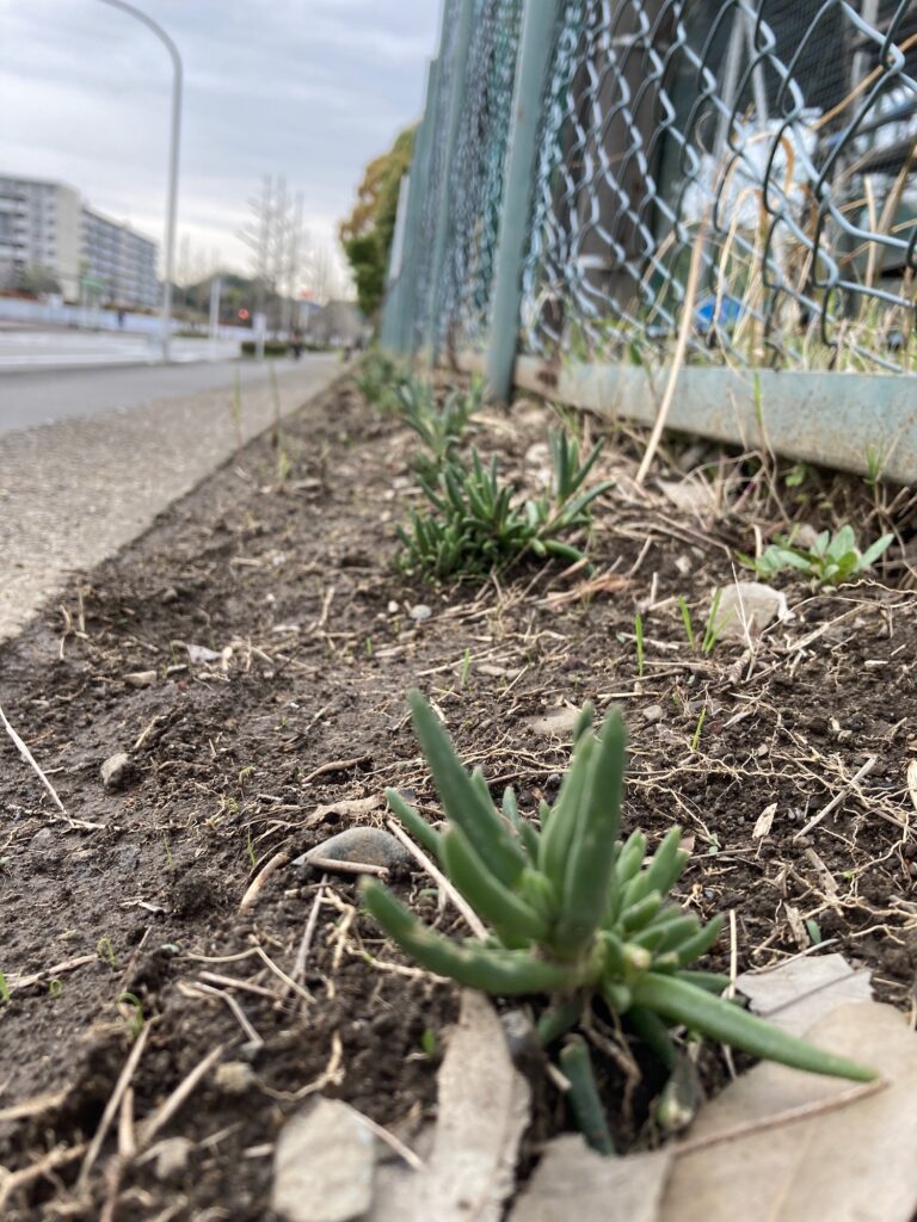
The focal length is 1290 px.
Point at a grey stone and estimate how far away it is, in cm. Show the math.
Location: (358, 849)
Edges: (296, 858), (405, 849)
Apparent size = √((405 − 296)² + (858 − 849)²) = 109 px
True size ≈ 2.7 cm
Depth = focal length × true size ÷ apparent size = 1290 × 2.7 ÷ 109 = 32.0 cm
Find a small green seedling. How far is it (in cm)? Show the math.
Location: (574, 905)
Edges: (388, 791), (865, 1080)
Apparent size = √((865 − 388)² + (1080 − 791)²) = 558 px
True size ≈ 11.4 cm
Depth = focal length × true size ÷ apparent size = 1290 × 11.4 ÷ 558 = 26.4 cm
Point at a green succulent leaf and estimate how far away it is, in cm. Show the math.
Location: (739, 1028)
Edges: (635, 983), (871, 1079)
Apparent size = √((871 − 635)² + (1079 − 983)²) = 255 px
True size ≈ 5.0 cm
Depth = focal length × true size ÷ apparent size = 1290 × 5.0 ÷ 255 = 25.3 cm
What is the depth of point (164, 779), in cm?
37.5
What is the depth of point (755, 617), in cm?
42.5
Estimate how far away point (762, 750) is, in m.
0.35
